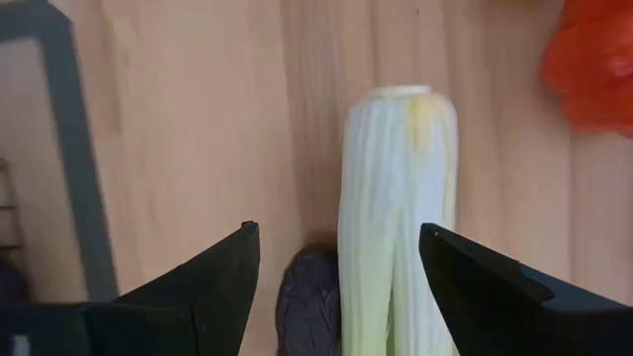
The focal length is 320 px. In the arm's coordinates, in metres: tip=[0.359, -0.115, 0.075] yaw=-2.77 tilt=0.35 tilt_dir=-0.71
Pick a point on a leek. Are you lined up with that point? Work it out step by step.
Leek: at (401, 130)
Where the gripper would land: (352, 218)
Gap right in the image ≈ 0.020 m
Gap up in the image ≈ 0.038 m
Image right, in the arm's axes = (cos(yaw), sin(yaw)) = (cos(-2.77), sin(-2.77)) = (-0.932, -0.363)
Image up, in the arm's axes = (-sin(yaw), cos(yaw)) = (0.363, -0.932)
Move = gap right · image right + gap up · image up = 0.020 · (-0.932, -0.363) + 0.038 · (0.363, -0.932) = (-0.005, -0.043) m
Target = tip + move = (0.359, -0.115) + (-0.005, -0.043) = (0.354, -0.158) m
Distance to move = √((-0.005)² + (-0.043)²) = 0.043 m
Lined up (within 0.02 m)? 0.043 ≥ 0.02, so no
